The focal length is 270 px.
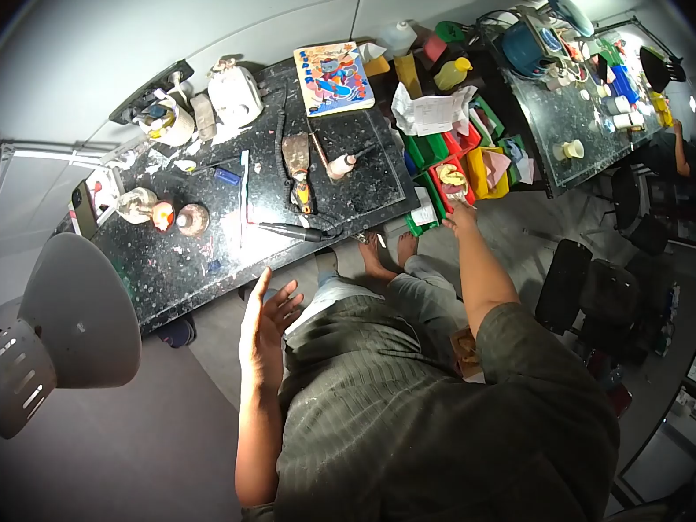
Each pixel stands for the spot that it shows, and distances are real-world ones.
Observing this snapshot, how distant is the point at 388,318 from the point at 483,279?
0.193 m

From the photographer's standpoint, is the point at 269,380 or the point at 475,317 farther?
the point at 475,317

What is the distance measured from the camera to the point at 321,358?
0.399 m

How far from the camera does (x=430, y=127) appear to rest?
0.670 meters

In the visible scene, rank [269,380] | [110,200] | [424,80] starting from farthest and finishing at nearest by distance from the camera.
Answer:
1. [424,80]
2. [110,200]
3. [269,380]

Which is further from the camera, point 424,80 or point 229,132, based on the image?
point 424,80

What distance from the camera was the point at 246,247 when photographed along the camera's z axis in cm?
60.6

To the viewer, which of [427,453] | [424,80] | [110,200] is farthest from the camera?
[424,80]

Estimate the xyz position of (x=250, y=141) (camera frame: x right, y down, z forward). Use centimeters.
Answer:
(-22.8, -28.3, 56.6)

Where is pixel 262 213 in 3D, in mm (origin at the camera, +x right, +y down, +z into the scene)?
(-196, -110, 598)

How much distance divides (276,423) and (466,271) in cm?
43.9

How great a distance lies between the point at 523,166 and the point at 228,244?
0.913 metres

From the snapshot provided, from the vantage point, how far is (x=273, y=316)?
383 millimetres

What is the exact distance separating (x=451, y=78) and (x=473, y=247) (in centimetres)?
50.4

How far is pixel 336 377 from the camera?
0.345 metres

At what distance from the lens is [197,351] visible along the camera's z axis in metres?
1.345

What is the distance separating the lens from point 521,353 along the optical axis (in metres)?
0.262

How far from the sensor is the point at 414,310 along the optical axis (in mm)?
897

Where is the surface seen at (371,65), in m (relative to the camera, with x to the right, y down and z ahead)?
(0.066, -0.558, 0.620)

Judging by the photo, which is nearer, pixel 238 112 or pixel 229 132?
pixel 238 112

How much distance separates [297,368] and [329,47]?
0.719m

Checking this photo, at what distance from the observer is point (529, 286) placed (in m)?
1.543

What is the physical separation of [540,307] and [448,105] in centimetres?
106.3
